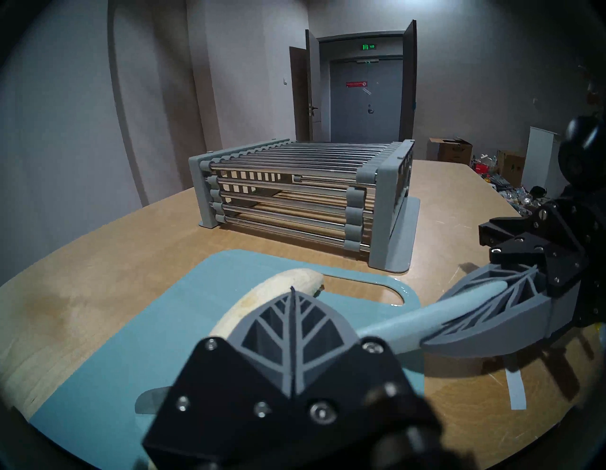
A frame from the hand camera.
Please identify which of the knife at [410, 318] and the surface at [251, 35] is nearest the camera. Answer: The knife at [410, 318].
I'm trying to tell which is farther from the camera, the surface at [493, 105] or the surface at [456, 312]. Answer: The surface at [493, 105].
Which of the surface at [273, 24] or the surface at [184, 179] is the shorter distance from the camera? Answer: The surface at [184, 179].
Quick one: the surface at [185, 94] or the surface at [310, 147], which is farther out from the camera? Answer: The surface at [185, 94].
